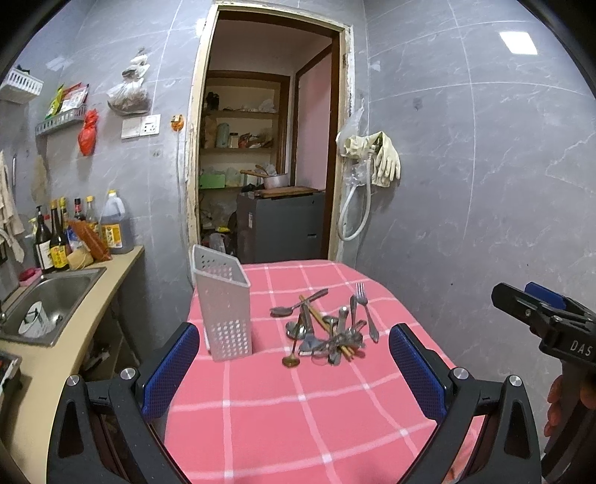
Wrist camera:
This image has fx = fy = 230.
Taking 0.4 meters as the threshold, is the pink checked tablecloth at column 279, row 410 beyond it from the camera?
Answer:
No
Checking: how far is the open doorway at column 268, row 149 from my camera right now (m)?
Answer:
2.147 meters
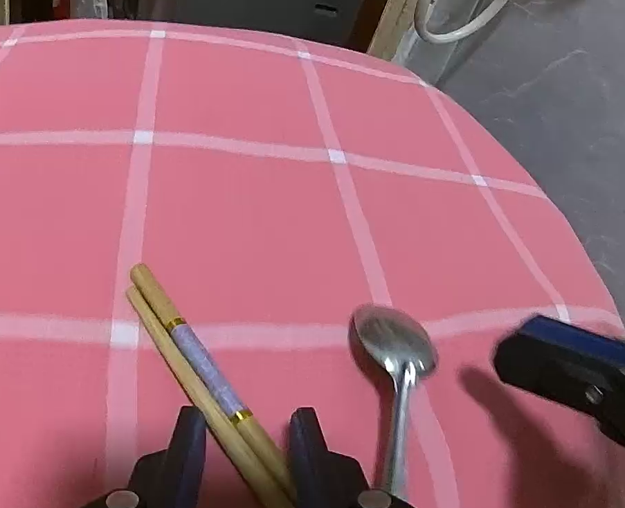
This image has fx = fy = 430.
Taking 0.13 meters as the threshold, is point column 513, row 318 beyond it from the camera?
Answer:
Yes
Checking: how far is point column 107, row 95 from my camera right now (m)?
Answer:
0.202 meters
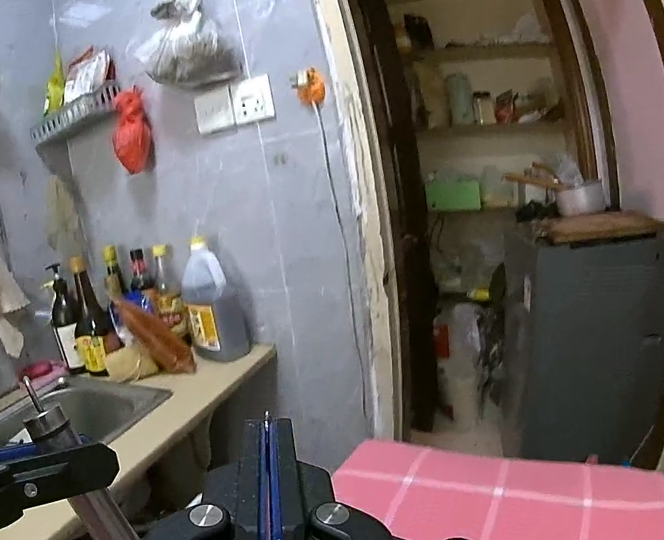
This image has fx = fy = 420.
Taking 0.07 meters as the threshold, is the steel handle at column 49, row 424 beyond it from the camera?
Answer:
Yes
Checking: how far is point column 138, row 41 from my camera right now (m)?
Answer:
0.799 meters
